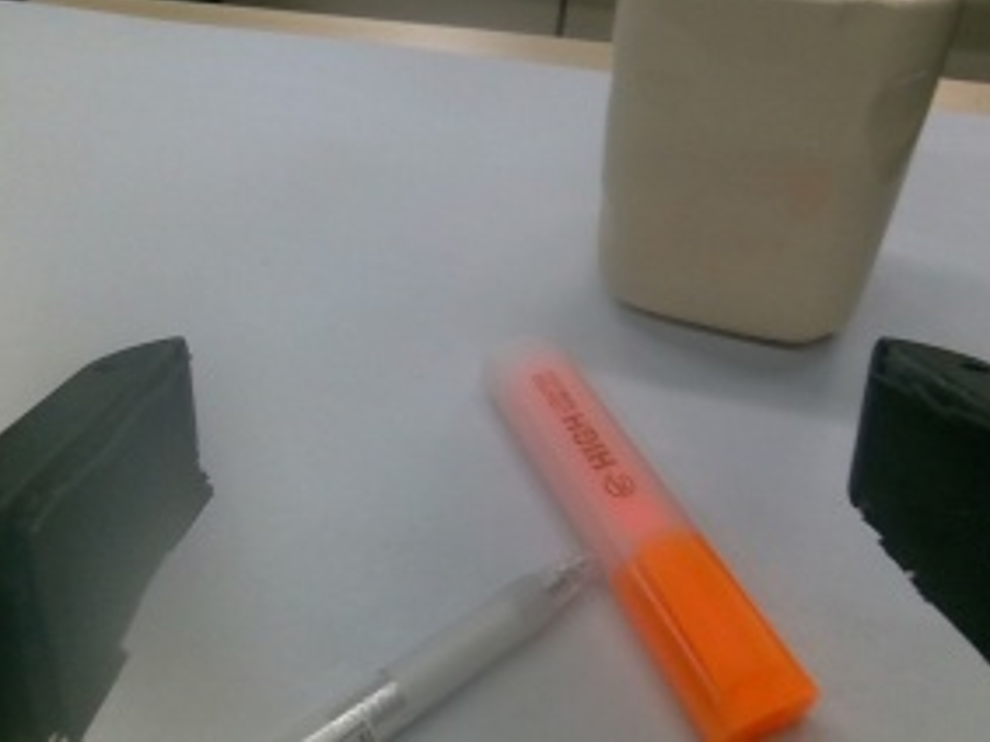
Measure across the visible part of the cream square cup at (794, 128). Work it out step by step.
True span: about 7.6 cm
Edge pixels: (610, 115), (917, 137)
Apparent span = sqrt((917 - 610)^2 + (137 - 115)^2) = 308 px
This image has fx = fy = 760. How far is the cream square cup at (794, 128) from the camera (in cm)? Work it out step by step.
Depth = focal length * true span / apparent span = 760 * 7.6 / 308 = 18.8 cm
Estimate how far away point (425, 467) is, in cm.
21.1
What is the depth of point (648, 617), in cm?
16.3
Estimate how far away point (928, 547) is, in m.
0.081
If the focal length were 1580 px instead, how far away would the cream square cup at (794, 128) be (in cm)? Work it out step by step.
Depth = focal length * true span / apparent span = 1580 * 7.6 / 308 = 39.0 cm
